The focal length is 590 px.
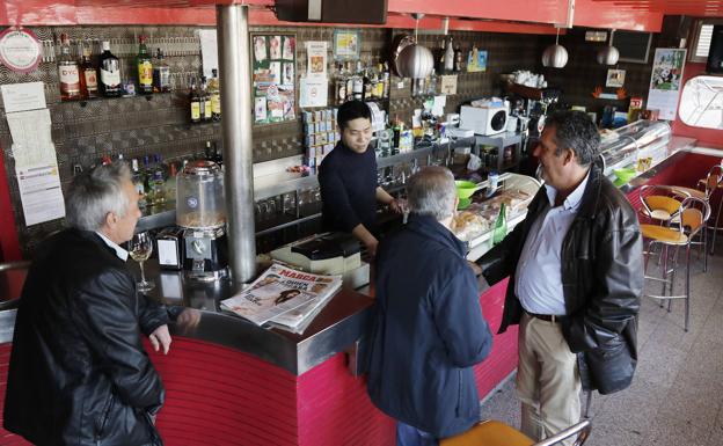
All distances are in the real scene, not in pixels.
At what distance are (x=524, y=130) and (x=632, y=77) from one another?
5.95 feet

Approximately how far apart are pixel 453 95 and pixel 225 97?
18.9 feet

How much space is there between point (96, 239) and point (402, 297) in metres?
1.07

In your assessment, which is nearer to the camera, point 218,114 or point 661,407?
point 661,407

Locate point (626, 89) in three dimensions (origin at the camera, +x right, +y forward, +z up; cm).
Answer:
(369, 825, 186)

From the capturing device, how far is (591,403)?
383cm

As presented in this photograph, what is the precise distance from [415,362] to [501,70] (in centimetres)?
723

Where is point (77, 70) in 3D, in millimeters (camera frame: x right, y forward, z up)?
(-1874, 3898, 1007)

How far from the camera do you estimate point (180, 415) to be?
2.62 meters

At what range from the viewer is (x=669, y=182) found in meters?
7.69

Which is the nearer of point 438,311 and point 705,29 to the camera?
point 438,311

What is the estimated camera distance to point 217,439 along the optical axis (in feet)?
8.57

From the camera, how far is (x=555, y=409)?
2756 mm

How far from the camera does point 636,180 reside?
5562 mm

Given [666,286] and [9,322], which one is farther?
[666,286]

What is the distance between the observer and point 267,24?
5.07 meters

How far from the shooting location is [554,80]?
8.97 m

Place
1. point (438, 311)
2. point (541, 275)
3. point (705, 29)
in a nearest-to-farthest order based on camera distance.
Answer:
1. point (438, 311)
2. point (541, 275)
3. point (705, 29)

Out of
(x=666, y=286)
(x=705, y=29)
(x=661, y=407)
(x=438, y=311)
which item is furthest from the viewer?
(x=705, y=29)

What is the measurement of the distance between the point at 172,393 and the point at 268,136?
3284 millimetres

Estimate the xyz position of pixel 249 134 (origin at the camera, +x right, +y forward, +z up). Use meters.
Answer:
(-0.47, 2.51, 0.37)

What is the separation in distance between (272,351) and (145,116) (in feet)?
9.35

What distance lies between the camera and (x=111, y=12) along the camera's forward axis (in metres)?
3.66
